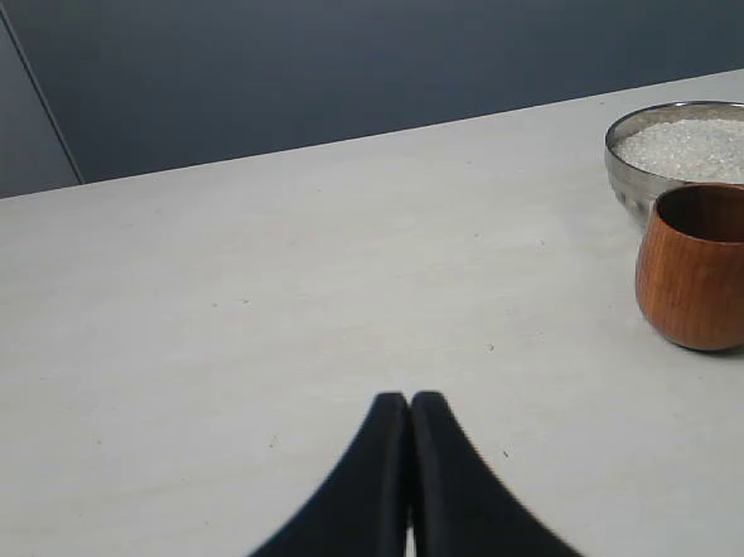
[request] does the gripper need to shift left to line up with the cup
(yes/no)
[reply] no
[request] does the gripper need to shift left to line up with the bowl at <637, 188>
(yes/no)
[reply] no
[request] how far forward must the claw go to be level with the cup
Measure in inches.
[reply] 7.5in
